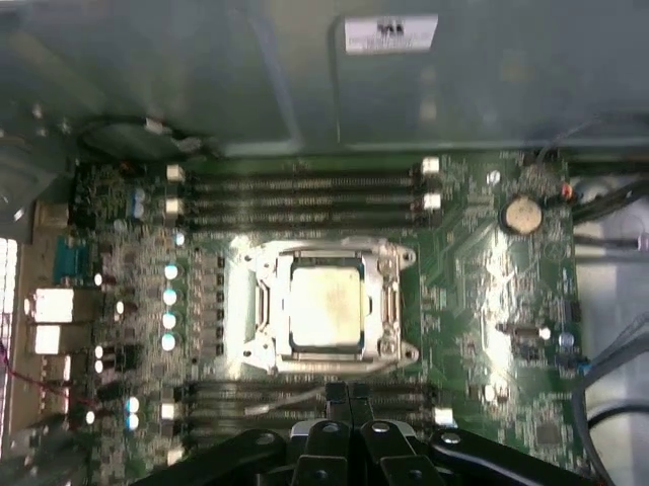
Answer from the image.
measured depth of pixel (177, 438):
8.7 in
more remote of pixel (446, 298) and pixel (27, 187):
pixel (446, 298)
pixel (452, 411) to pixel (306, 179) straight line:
6.2 in
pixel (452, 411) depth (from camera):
8.8 in
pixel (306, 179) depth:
9.6 in
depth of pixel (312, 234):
9.4 in
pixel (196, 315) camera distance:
9.4 in
